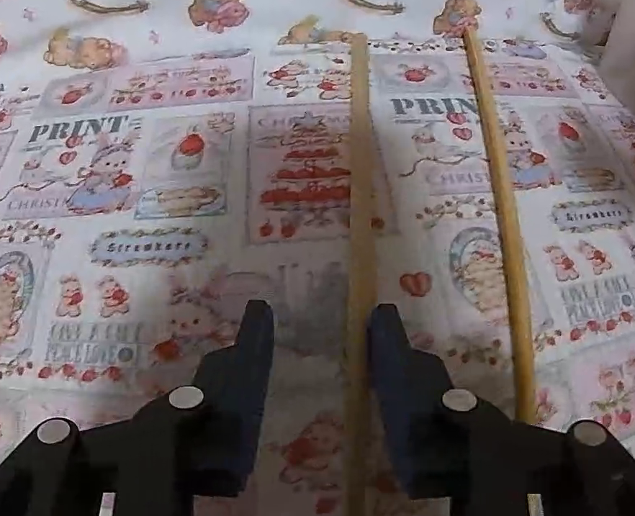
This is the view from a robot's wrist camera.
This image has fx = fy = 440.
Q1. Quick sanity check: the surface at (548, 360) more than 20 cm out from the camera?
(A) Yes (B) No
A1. (B) No

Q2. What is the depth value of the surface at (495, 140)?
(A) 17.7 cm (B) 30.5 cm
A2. (A) 17.7 cm

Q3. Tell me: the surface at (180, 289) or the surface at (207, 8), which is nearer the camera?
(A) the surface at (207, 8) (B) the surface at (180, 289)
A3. (B) the surface at (180, 289)

